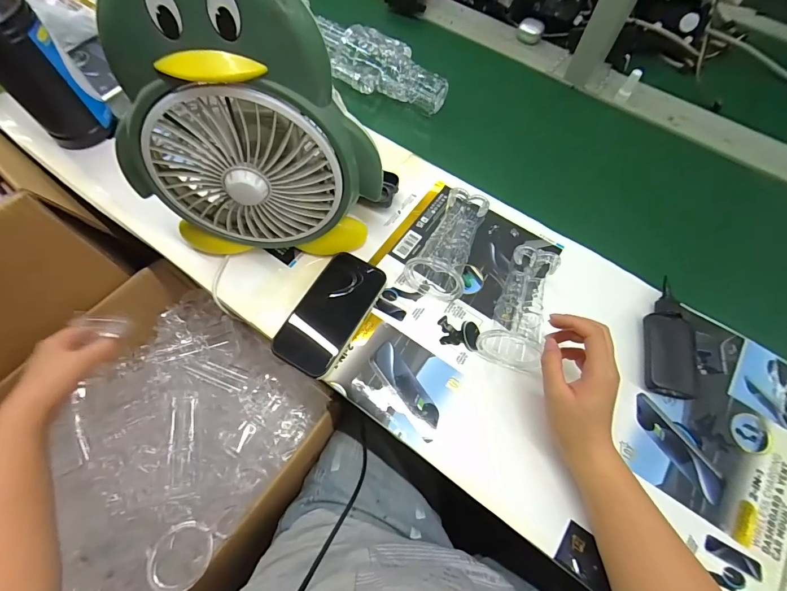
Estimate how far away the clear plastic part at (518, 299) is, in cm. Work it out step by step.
Edge pixels: (529, 244), (505, 366)
Physical size ≈ 14.4 cm
Apparent size = √((529 - 505)² + (366 - 244)²) = 124 px
Focal length ≈ 370 px
Depth = focal length · physical size / apparent size = 370 · 14.4 / 124 = 43.0 cm
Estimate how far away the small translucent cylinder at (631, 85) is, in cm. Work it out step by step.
Edge pixels: (638, 68), (621, 97)
Physical size ≈ 5.6 cm
Apparent size = √((638 - 621)² + (97 - 68)²) = 34 px
Depth = focal length · physical size / apparent size = 370 · 5.6 / 34 = 60.9 cm
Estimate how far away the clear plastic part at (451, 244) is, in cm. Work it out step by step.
Edge pixels: (462, 189), (424, 294)
Physical size ≈ 14.0 cm
Apparent size = √((462 - 424)² + (294 - 189)²) = 112 px
Depth = focal length · physical size / apparent size = 370 · 14.0 / 112 = 46.2 cm
